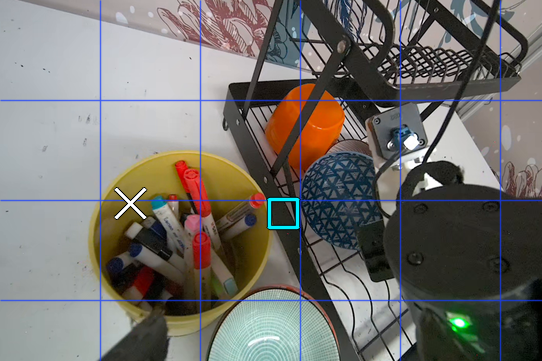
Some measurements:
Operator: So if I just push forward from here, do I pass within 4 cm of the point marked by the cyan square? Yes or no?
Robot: No.
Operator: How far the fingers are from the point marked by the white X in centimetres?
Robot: 16.9 cm.
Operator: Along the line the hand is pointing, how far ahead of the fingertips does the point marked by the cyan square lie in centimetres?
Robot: 21.0 cm.
